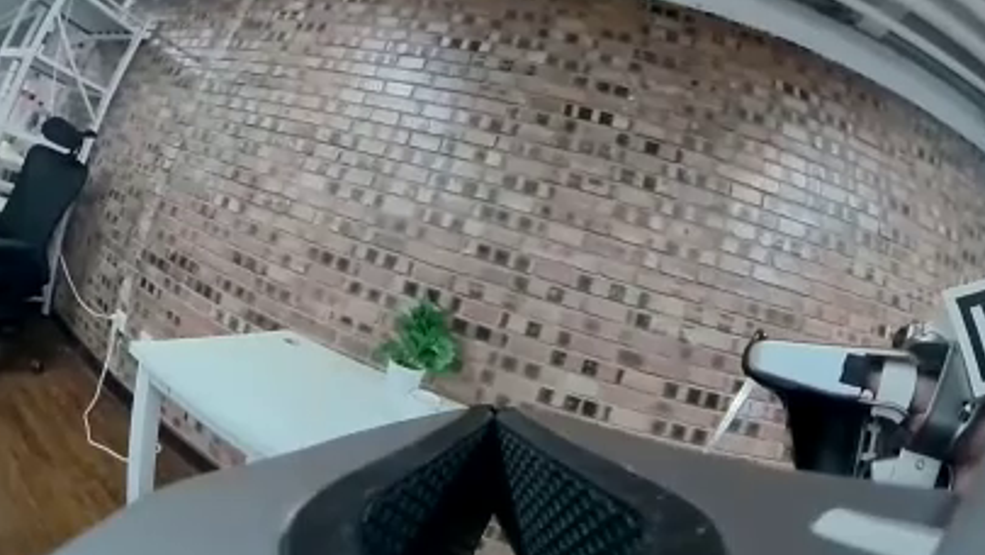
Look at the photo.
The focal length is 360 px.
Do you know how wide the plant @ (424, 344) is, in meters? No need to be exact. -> Approx. 0.18 meters
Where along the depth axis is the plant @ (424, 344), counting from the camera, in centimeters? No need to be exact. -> Approx. 97 centimeters
